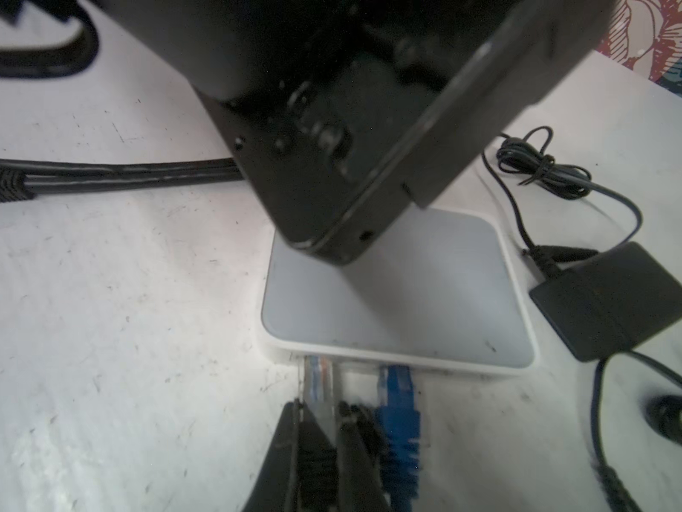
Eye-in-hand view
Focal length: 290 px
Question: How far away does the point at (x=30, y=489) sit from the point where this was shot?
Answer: About 3.0 in

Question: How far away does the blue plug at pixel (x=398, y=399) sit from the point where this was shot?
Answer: About 3.9 in

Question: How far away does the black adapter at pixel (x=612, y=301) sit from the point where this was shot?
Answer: About 5.0 in

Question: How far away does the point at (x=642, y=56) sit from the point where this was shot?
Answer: About 14.6 in

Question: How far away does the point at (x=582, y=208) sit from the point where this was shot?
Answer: About 7.9 in

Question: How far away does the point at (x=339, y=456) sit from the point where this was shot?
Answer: About 2.8 in

